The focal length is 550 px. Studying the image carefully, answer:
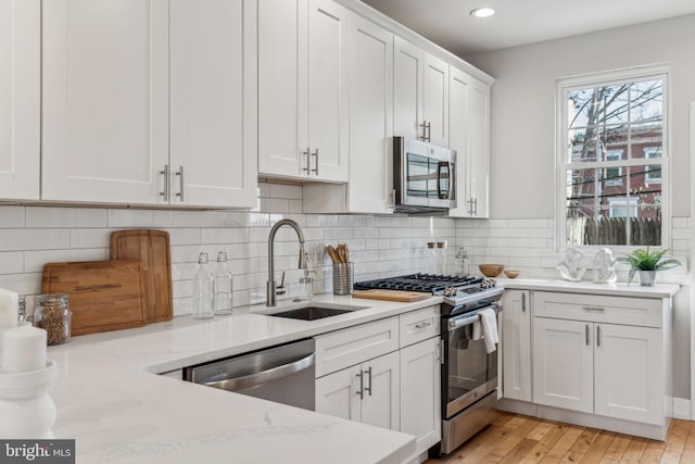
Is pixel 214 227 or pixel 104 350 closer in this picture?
pixel 104 350

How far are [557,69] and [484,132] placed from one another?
0.72 meters

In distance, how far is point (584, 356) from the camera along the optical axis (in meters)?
3.57

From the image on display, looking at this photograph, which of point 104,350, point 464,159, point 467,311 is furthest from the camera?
point 464,159

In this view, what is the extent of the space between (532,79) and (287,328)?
128 inches

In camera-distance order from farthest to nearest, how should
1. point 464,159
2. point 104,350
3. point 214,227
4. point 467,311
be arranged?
point 464,159, point 467,311, point 214,227, point 104,350

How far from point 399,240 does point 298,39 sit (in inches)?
69.7

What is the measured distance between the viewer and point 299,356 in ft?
6.70

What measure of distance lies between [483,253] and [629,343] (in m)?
1.42

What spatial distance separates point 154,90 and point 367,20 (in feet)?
5.03

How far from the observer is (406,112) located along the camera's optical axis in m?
3.42

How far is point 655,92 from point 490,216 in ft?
4.87

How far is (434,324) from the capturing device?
3033 millimetres

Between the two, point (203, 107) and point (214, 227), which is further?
point (214, 227)

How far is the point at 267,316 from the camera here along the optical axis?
2396 millimetres

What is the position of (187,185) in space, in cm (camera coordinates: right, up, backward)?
(-60, 17, -205)

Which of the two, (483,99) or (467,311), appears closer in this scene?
(467,311)

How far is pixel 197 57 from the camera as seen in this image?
209cm

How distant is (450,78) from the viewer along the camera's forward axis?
154 inches

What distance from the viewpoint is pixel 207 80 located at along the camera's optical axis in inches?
84.0

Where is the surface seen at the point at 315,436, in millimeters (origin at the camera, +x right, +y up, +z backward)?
(-54, -346, -929)

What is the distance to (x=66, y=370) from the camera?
145cm

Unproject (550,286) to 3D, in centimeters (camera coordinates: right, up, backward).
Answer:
(137, -37, -370)
